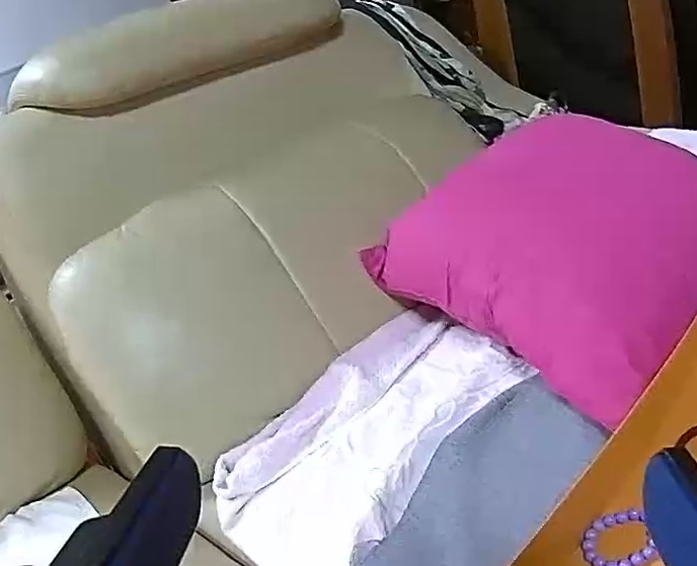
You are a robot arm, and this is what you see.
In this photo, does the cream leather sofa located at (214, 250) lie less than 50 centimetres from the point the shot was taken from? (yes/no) no
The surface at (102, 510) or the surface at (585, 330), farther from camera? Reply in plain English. The surface at (102, 510), by depth.
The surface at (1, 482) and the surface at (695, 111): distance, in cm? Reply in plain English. Close to 132.0 centimetres.
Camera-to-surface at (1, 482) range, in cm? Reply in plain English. 58.5 centimetres, roughly.
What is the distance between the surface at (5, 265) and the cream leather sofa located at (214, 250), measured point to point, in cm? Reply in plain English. That's roughly 31.3 centimetres.
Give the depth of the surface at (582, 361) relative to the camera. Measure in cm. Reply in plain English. Approximately 47.6 centimetres.
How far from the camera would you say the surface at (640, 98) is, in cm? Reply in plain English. 103.7 centimetres or so.
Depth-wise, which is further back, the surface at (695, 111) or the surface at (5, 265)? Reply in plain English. The surface at (695, 111).
